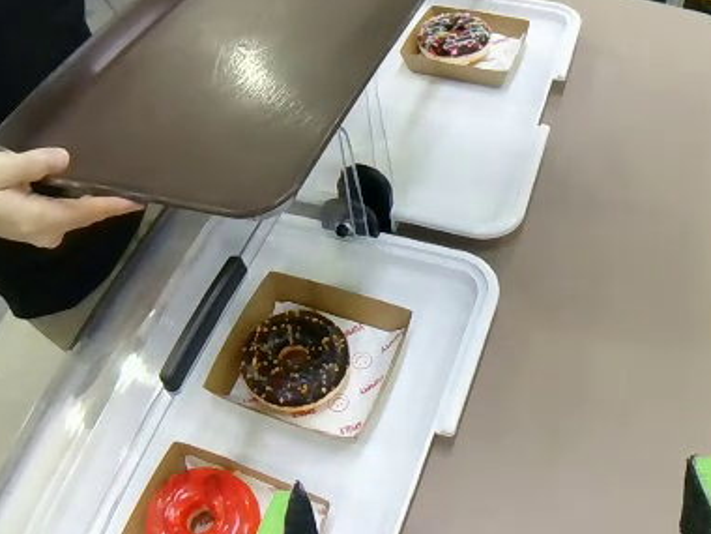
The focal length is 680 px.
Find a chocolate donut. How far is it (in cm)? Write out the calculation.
Position in the image: (296, 355)
Opposite edges: (247, 385), (344, 336)
Apparent span = √((344 - 247)² + (385 - 336)²) = 109 px
Physical span ≈ 9.1 cm
Depth = focal length · physical span / apparent span = 680 · 9.1 / 109 = 56.8 cm
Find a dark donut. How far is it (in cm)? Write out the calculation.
Position in the image: (453, 34)
Opposite edges: (418, 34), (491, 34)
Apparent span = 491 - 418 = 73 px
Physical span ≈ 9.4 cm
Depth = focal length · physical span / apparent span = 680 · 9.4 / 73 = 87.6 cm
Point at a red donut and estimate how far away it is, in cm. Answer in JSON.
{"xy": [204, 514], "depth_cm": 47.9}
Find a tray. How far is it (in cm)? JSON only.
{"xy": [58, 504], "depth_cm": 49.0}
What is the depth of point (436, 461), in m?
0.535
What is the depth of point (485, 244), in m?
0.667
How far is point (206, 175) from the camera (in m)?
0.439
